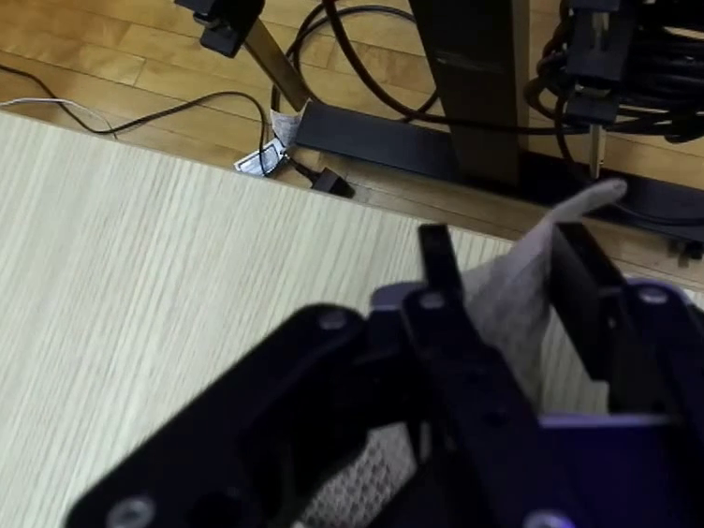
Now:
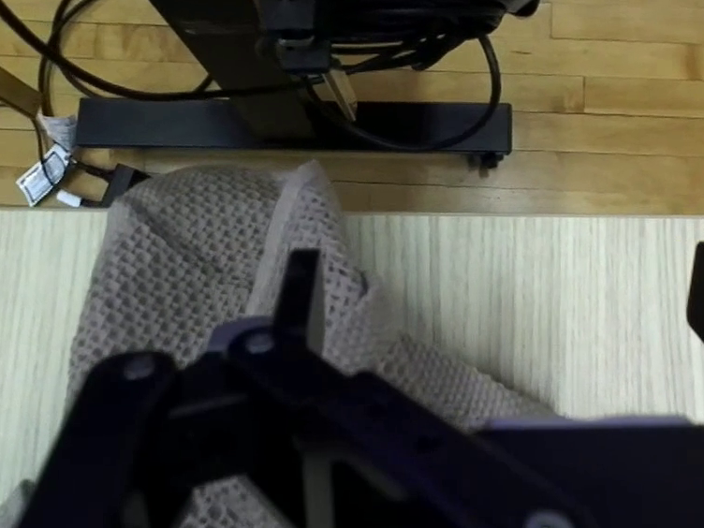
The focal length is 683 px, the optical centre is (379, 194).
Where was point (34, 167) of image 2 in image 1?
[252, 154]
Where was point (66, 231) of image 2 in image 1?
[338, 218]
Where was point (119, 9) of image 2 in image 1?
[358, 29]
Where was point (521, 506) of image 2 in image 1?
on the gripper
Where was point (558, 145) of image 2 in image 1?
out of view
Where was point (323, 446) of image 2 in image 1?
on the gripper
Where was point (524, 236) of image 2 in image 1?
out of view
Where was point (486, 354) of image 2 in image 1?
out of view
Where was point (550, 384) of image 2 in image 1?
out of view
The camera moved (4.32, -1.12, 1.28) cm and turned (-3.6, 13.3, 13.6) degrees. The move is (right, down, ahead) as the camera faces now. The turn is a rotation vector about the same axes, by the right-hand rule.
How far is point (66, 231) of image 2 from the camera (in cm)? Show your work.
Match in image 1: (338, 218)
Lens distortion: small
Without the rotation = (338, 218) rotated by (3.6, -13.3, -13.6) degrees = (177, 204)
Disparity in x = 177 - 66 = 111 px
Pixels from centre = 177 - 379 = -202 px
Depth = (focal length × move right - pixels from centre × move ahead) / disparity = (683 × 4.32 - (-202) × 1.28) / 111 = (2950.56 - (-258.56)) / 111 = 3209.12 / 111 = 28.9 cm
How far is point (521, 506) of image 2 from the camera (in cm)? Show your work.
Match in image 1: it moves with the camera, so can't triangulate
Estimated depth ≈ 7.2 cm
